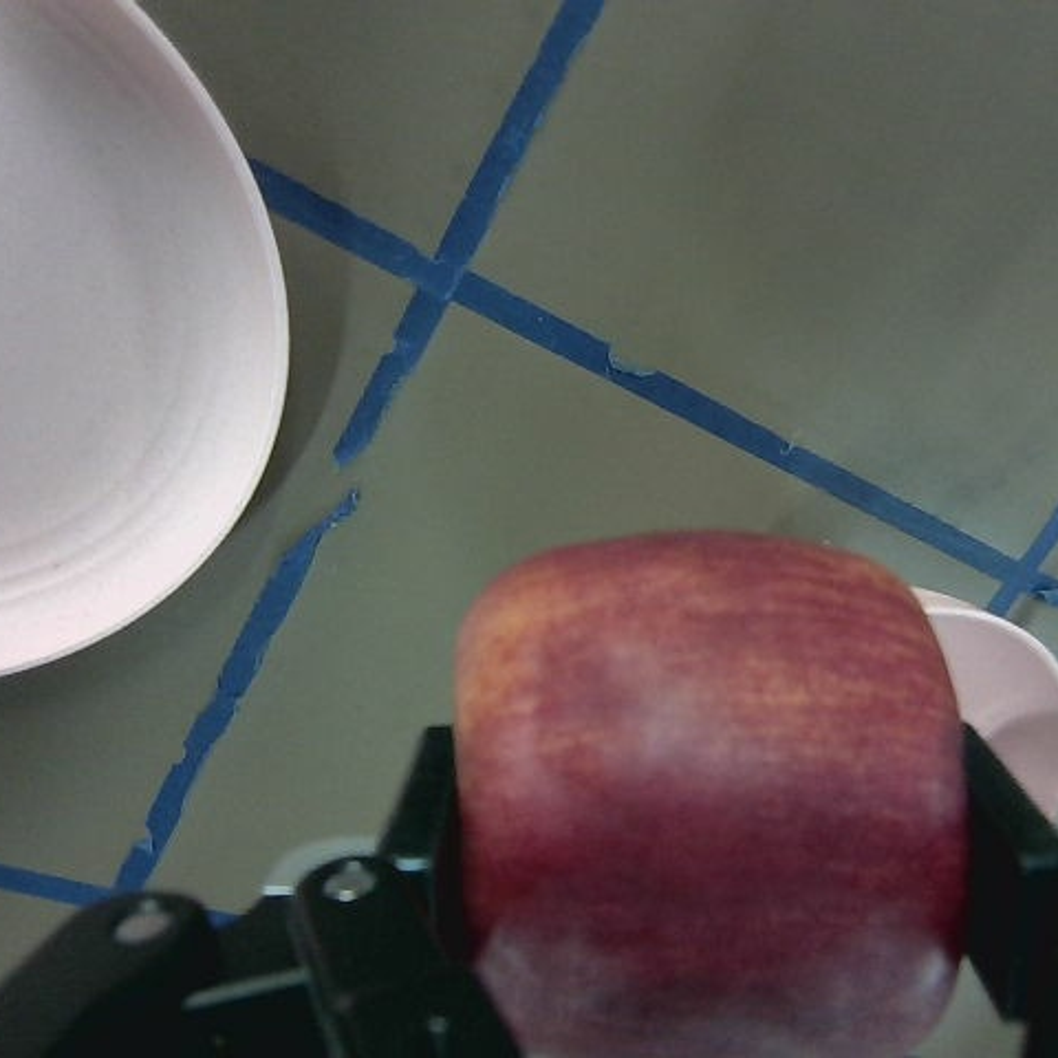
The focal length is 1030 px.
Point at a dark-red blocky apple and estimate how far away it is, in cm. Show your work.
Position in the image: (715, 787)
Endpoints: (461, 794), (964, 794)
Size in pixels = 964 - 461 = 503 px
Physical size: about 6.3 cm
Depth = focal length * physical size / size in pixels = 1030 * 6.3 / 503 = 12.9 cm
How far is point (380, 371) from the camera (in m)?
0.29
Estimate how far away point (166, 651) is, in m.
0.32
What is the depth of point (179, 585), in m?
0.31
